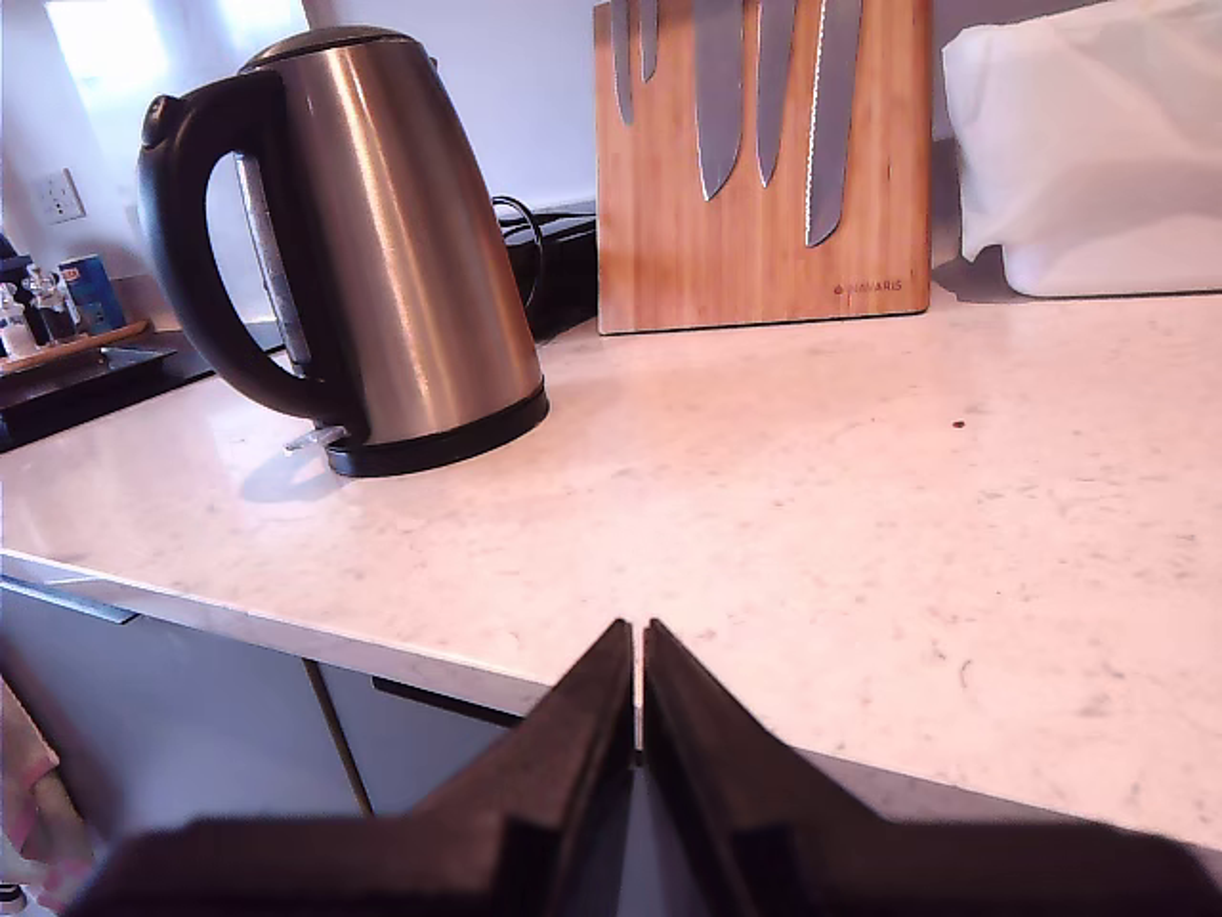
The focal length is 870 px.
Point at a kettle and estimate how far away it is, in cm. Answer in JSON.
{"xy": [390, 241], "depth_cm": 48.5}
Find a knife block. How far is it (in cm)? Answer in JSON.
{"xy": [659, 230], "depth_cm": 73.7}
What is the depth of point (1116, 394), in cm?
42.0
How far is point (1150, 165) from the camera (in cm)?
50.9
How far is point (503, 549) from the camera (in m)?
0.40
